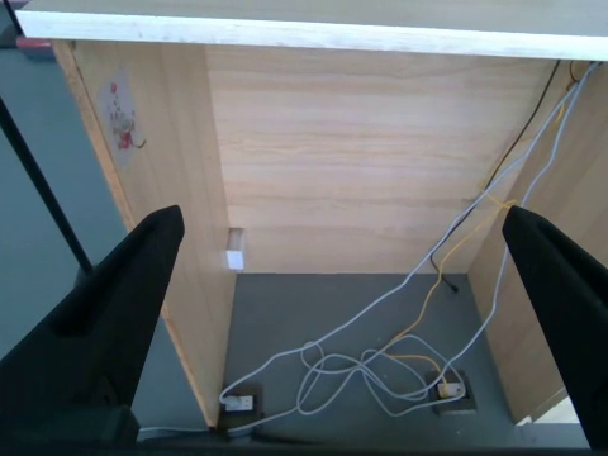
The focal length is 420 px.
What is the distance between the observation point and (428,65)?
0.871 m

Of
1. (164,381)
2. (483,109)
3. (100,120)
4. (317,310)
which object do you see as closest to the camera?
(100,120)

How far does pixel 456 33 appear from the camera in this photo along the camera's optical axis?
12.54 inches

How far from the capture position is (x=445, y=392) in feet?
3.696

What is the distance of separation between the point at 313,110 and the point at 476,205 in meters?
0.533

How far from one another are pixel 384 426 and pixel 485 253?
567 millimetres

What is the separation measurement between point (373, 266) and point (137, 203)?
96.9cm

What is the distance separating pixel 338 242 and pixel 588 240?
2.047 ft

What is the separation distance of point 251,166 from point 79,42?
70.0 cm

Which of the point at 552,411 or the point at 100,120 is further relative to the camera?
the point at 552,411

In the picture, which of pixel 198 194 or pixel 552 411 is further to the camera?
pixel 552 411

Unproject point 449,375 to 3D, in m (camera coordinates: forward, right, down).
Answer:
(1.157, 0.400, 0.411)

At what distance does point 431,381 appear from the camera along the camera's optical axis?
3.754ft

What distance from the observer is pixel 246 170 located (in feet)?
3.452

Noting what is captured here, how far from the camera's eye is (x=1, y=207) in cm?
145.7

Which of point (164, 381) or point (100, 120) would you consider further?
point (164, 381)

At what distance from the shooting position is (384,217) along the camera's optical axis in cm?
118.3

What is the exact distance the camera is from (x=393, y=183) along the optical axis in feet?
3.585

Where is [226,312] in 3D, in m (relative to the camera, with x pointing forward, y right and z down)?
(1.152, -0.209, 0.233)

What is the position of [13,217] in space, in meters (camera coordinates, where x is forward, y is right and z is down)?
(1.429, -0.948, -0.033)

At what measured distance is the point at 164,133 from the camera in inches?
22.92

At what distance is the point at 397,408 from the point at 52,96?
1736 millimetres

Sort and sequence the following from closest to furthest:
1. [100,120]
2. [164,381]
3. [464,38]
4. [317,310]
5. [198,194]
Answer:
1. [464,38]
2. [100,120]
3. [198,194]
4. [164,381]
5. [317,310]
